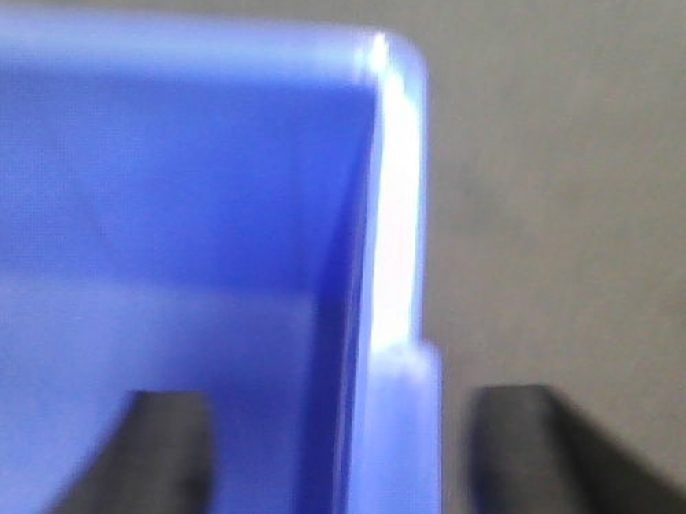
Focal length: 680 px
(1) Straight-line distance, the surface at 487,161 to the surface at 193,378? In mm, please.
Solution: 230 millimeters
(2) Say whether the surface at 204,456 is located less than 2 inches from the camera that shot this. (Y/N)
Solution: N
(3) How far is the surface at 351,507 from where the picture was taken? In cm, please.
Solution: 15.5 centimeters
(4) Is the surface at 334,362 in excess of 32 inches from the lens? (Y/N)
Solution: N
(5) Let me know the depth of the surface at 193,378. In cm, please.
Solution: 35.9 centimeters
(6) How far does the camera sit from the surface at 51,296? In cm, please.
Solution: 37.4 centimeters
